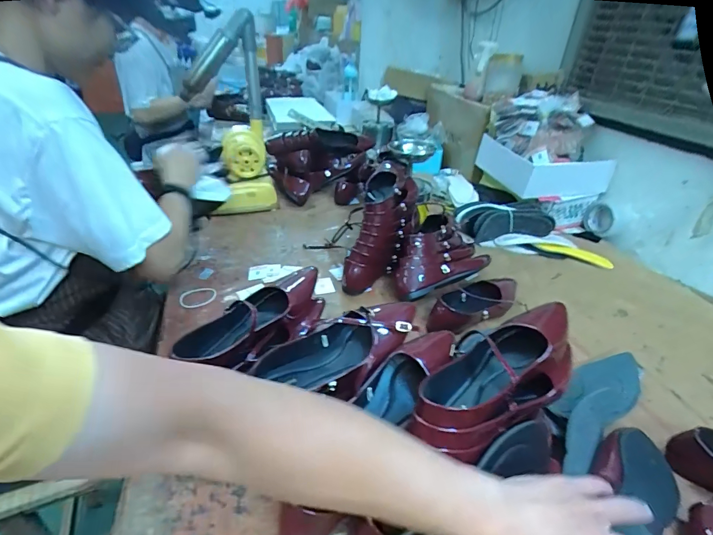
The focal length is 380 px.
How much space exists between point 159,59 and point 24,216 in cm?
153.8

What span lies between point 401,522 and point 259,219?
1.008 m

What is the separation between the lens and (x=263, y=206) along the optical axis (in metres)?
1.203

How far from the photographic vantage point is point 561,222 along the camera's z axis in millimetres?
1184

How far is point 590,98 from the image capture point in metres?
1.209

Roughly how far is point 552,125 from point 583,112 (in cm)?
14.9

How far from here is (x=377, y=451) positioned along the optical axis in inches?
11.10

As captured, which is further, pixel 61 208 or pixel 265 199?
pixel 265 199

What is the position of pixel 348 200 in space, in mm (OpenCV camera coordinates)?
(-28, -223, 1275)

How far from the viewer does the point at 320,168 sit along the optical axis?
1.433m

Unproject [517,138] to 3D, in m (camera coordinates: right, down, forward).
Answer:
(0.485, -0.387, 1.143)

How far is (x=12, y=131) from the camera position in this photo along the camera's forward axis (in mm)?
449

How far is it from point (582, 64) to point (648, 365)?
39.74 inches

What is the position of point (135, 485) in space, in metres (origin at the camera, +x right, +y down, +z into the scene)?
(-0.272, 0.267, 0.467)

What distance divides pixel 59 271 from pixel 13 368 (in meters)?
0.452

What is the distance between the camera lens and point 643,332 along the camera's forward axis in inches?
30.89

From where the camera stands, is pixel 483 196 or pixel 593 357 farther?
pixel 483 196

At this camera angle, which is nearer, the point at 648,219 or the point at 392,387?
the point at 392,387

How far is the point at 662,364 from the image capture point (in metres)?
0.710

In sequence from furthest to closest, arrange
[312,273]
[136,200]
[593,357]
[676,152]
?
[676,152], [593,357], [312,273], [136,200]

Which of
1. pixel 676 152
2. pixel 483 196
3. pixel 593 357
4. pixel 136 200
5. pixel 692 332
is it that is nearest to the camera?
pixel 136 200

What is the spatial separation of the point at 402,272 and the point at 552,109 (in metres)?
0.768

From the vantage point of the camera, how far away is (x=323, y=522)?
1.303 feet
